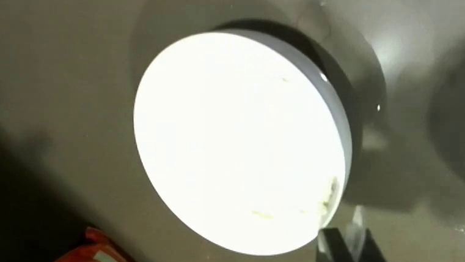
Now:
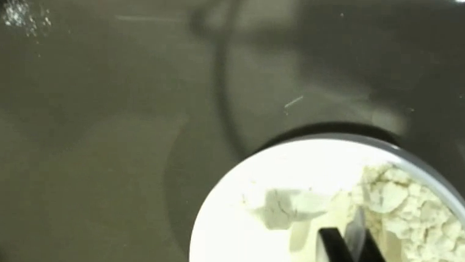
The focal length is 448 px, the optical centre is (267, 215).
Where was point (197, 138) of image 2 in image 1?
[159, 14]
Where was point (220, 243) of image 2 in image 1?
[157, 108]
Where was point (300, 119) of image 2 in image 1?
[243, 13]
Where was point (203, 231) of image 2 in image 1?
[144, 96]
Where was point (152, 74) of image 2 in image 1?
out of view
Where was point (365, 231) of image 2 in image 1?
on the gripper
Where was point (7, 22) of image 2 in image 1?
out of view
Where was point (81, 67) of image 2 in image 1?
out of view
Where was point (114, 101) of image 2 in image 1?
out of view
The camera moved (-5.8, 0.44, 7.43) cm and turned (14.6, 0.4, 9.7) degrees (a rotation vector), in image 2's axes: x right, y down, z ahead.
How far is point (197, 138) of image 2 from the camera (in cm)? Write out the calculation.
Same point in image 1: (159, 14)
Lens distortion: small
Corrected for the turn = (159, 14) rotated by (-14.6, -0.4, -9.7) degrees = (142, 158)
Parallax in x = 142 - 197 = -55 px
Pixels from centre = 142 - 267 = -125 px
Depth = (focal length * move right - pixels from centre * move ahead) / parallax = (448 * (-5.8) - (-125) * 7.43) / (-55) = (-2598.4 - (-928.75)) / (-55) = -1669.65 / (-55) = 30.4 cm
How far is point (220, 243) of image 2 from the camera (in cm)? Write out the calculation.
Same point in image 1: (157, 108)
Lens distortion: small
Corrected for the turn = (157, 108) rotated by (-14.6, -0.4, -9.7) degrees = (150, 243)
Parallax in x = 150 - 220 = -70 px
Pixels from centre = 150 - 267 = -117 px
Depth = (focal length * move right - pixels from centre * move ahead) / parallax = (448 * (-5.8) - (-117) * 7.43) / (-70) = (-2598.4 - (-869.31)) / (-70) = -1729.09 / (-70) = 24.7 cm
